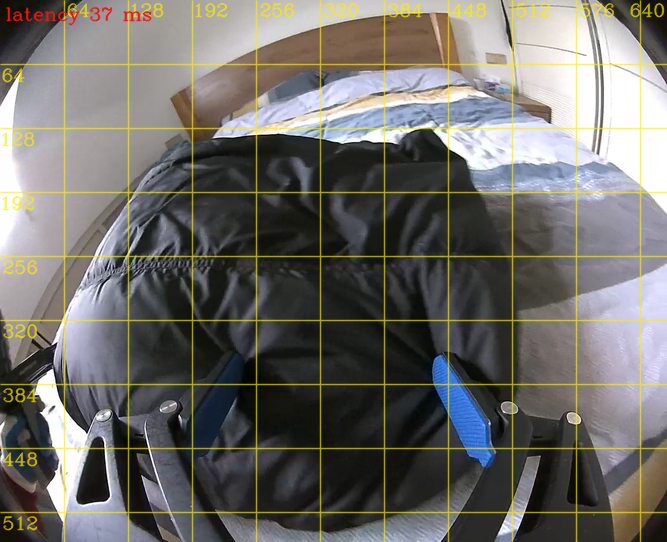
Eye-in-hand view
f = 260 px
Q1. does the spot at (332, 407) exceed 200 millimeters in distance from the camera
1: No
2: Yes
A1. 1

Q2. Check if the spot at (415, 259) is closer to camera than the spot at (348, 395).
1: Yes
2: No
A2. 2

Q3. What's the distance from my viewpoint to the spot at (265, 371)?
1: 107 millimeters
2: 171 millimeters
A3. 1

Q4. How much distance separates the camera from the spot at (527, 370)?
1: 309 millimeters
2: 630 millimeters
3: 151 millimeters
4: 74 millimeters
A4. 3

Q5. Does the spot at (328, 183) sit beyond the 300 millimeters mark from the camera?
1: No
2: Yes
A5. 1

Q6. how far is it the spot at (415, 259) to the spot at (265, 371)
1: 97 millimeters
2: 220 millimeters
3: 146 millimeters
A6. 1

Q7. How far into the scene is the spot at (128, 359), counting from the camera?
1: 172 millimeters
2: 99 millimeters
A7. 2

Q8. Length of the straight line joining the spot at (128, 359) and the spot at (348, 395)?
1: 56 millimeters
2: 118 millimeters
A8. 2

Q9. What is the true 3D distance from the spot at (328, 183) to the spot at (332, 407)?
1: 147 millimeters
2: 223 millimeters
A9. 1

